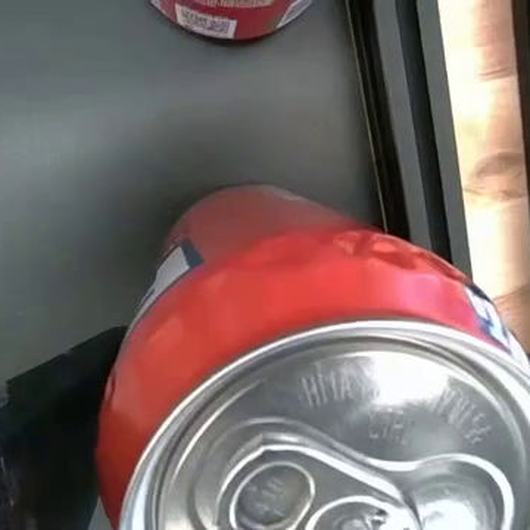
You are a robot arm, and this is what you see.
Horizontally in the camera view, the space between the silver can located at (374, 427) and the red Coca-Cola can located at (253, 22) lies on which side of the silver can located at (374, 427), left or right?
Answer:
Left.
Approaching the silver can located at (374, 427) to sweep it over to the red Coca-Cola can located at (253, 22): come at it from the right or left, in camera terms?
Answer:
Right.
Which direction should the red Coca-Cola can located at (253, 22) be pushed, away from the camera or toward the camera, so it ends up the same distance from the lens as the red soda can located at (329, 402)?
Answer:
Toward the camera.
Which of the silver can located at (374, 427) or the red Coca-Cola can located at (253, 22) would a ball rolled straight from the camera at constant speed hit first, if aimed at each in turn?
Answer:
The silver can.
